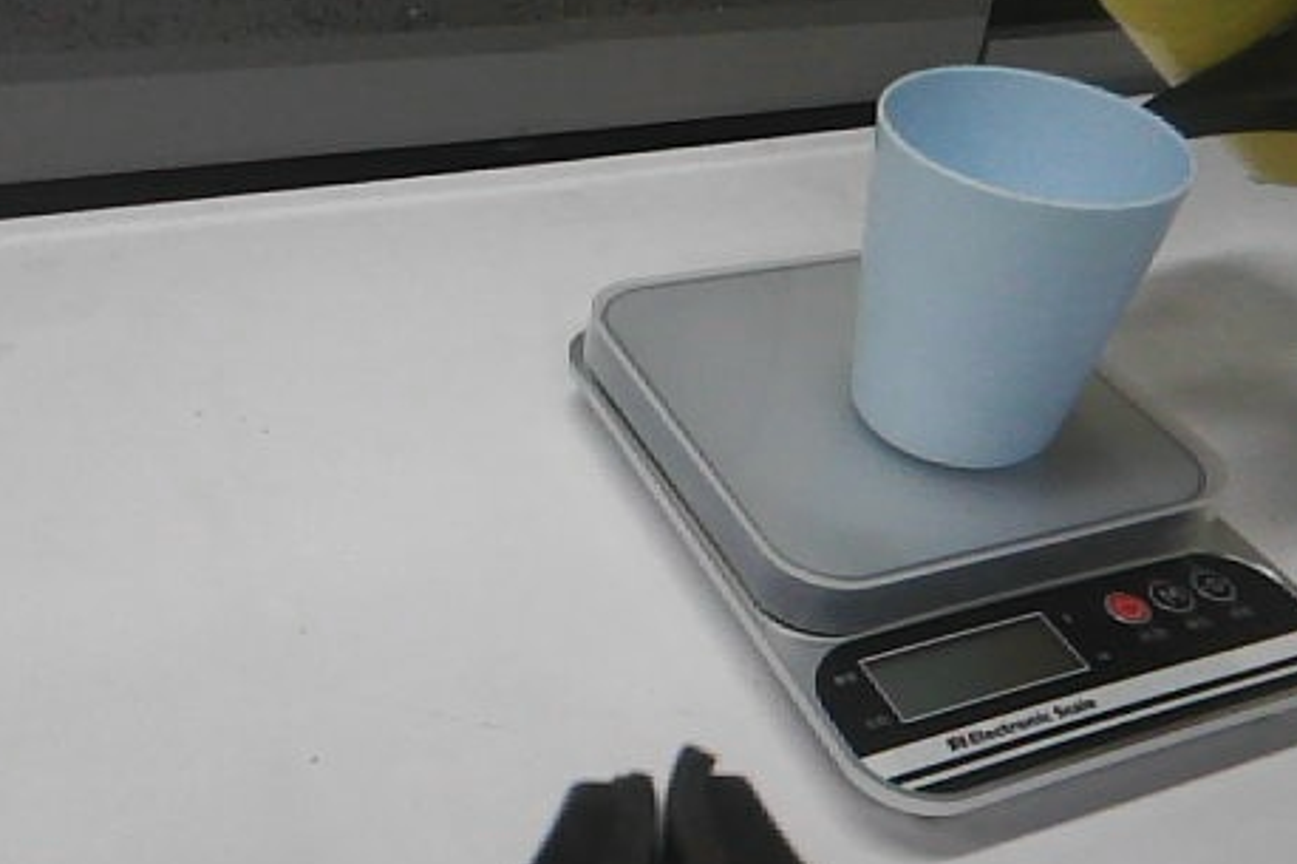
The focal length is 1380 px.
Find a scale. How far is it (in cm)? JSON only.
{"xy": [984, 638], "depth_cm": 34.6}
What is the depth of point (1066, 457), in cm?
38.0
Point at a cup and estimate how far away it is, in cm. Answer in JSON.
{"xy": [958, 383], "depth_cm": 34.9}
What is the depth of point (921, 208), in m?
0.323
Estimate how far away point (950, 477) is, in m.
0.369
